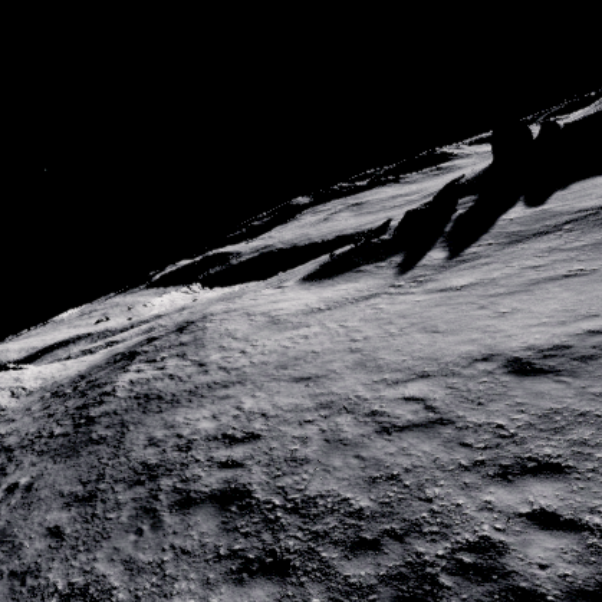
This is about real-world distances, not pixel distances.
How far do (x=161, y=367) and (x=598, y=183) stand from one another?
25.5 meters

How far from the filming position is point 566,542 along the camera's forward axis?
5.81 m

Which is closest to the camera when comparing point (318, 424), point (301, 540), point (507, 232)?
point (301, 540)

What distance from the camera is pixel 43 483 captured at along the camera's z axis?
38.3ft

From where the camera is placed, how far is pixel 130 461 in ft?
36.8

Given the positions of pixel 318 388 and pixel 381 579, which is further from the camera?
pixel 318 388

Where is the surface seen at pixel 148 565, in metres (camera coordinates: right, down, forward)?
(-2.59, 4.48, 7.34)

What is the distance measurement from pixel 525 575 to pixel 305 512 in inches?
125

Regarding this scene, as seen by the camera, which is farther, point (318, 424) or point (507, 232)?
point (507, 232)

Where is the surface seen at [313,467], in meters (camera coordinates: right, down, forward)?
(0.19, 3.16, 8.67)

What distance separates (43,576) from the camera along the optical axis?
7.82 m

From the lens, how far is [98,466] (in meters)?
11.5

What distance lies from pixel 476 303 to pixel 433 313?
1285 millimetres

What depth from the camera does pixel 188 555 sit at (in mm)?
7306

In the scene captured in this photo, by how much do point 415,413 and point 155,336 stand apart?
20251 mm

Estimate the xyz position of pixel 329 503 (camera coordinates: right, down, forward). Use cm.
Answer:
(42, 334, 756)

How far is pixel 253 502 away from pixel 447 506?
129 inches

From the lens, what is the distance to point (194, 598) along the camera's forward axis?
6.43 m

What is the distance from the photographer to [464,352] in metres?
11.7

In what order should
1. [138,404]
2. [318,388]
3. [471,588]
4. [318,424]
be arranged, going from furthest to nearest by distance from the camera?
[138,404]
[318,388]
[318,424]
[471,588]

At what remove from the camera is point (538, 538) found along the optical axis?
5.96m

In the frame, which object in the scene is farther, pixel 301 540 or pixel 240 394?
pixel 240 394

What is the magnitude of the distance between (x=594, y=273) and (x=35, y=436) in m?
19.9
